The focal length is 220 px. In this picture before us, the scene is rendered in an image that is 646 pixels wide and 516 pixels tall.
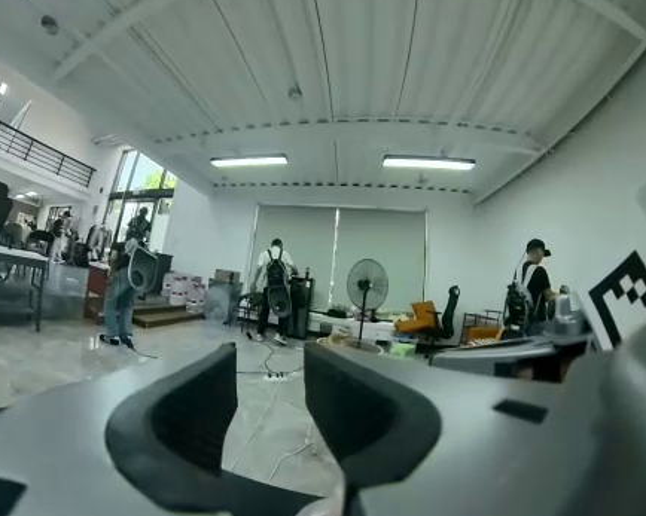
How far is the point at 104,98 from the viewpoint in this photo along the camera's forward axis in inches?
78.62

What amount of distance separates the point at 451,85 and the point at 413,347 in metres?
4.678

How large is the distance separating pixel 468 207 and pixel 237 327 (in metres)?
6.634

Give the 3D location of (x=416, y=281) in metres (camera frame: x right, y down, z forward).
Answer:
(2.397, 0.633, 5.847)

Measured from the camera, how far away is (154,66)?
171.8cm

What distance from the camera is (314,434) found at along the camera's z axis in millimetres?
1769

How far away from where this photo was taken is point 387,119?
10.039ft

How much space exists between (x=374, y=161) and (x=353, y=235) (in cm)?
212.6

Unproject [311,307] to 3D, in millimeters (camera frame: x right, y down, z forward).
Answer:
(-277, 1317, 6050)

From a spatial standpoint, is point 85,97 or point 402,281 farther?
point 402,281

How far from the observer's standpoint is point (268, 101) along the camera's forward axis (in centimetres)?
268.5

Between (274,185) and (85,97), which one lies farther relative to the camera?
(274,185)

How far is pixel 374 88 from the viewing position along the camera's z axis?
2453mm

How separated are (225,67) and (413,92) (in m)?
2.441

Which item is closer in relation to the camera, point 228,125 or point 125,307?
point 125,307

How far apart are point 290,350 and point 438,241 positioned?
4403 millimetres

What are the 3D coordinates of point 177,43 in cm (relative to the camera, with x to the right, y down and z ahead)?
(-152.5, -243.3, 150.3)

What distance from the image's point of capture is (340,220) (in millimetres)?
6037

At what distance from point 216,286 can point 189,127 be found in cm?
377.5

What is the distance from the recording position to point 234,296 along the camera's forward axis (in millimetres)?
5450

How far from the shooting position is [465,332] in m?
5.177
